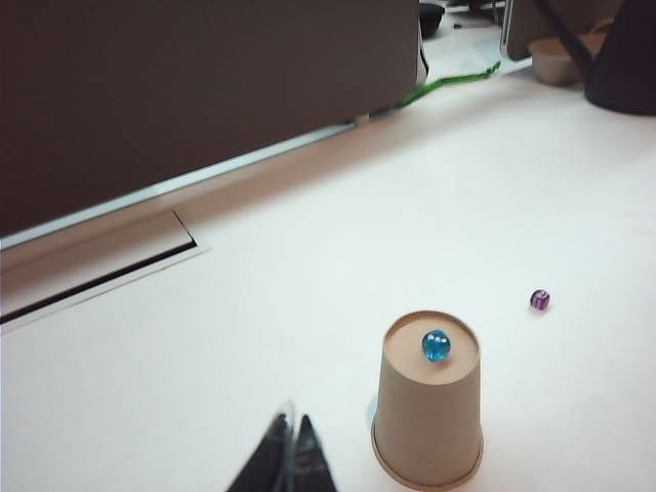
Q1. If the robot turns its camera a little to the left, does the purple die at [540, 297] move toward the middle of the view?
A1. no

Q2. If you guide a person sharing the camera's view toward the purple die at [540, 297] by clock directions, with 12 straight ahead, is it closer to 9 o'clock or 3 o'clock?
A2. 3 o'clock

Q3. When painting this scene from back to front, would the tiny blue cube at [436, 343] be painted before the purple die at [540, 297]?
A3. no

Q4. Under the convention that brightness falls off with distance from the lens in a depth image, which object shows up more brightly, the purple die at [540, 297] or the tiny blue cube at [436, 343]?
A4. the tiny blue cube

